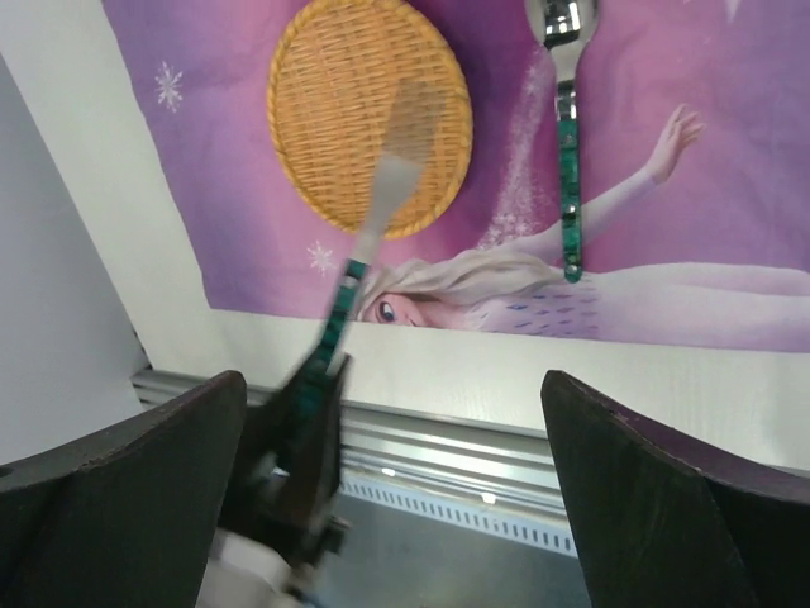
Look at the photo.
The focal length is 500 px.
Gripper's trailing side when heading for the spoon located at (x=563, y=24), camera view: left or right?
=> left
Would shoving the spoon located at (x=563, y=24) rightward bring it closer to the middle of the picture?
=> no
